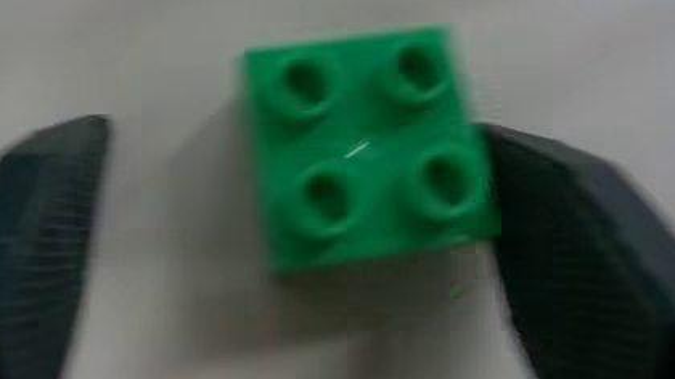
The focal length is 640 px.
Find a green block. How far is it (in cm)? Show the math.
Location: (370, 156)
Endpoints: (256, 162), (475, 131)
Size in the image = √((475 - 256)² + (162 - 131)²) = 221 px
Physical size ≈ 3.2 cm
Depth = focal length · physical size / size in the image = 640 · 3.2 / 221 = 9.3 cm
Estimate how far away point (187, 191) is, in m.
0.111
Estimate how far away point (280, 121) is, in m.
0.094
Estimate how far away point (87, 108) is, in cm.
11.6
